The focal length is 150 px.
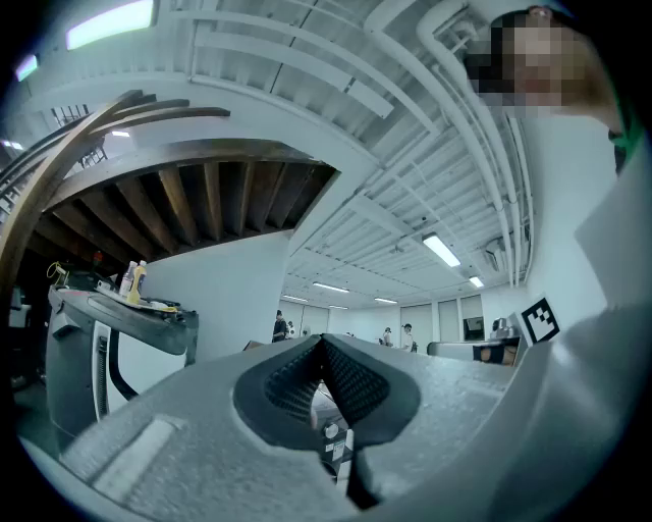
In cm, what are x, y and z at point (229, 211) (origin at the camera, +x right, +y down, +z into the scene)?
(-94.0, -48.5, 138.3)

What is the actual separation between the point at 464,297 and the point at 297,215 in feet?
20.410

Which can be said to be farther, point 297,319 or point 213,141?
point 297,319

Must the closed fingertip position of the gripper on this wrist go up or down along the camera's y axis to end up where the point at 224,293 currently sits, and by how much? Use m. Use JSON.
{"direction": "down", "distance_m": 0.345}

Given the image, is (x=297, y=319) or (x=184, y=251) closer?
(x=184, y=251)

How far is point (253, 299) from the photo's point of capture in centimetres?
181.2

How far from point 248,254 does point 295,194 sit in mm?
1005

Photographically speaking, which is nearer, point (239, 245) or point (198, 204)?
point (198, 204)

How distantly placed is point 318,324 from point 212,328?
570.5 cm

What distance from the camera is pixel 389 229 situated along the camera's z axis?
6.321 feet

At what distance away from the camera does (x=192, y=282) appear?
1445 mm

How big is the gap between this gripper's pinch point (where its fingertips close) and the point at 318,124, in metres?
1.235

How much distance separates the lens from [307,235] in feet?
7.332

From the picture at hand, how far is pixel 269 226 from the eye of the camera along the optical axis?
210.4 centimetres

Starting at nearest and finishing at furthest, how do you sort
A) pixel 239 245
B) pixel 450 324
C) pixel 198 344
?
pixel 198 344 < pixel 239 245 < pixel 450 324

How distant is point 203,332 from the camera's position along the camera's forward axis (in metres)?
1.354

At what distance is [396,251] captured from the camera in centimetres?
206.7

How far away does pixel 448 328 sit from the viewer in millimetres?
4409

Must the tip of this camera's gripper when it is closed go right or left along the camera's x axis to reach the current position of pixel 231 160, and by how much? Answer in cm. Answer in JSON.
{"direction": "left", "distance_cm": 57.1}

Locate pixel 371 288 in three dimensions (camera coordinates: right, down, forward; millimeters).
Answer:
(1615, 952, 4979)

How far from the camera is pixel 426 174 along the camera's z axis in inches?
52.48

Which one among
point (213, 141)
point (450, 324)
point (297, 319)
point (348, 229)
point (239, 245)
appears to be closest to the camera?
point (213, 141)

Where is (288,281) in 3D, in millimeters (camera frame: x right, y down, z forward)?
(-1188, 776, 5253)

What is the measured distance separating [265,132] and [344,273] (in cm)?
359.8

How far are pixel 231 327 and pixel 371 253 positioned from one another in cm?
265.7

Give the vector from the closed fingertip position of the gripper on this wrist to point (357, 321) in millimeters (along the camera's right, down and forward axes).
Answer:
(1510, 2720, 6408)

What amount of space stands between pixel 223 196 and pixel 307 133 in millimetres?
889
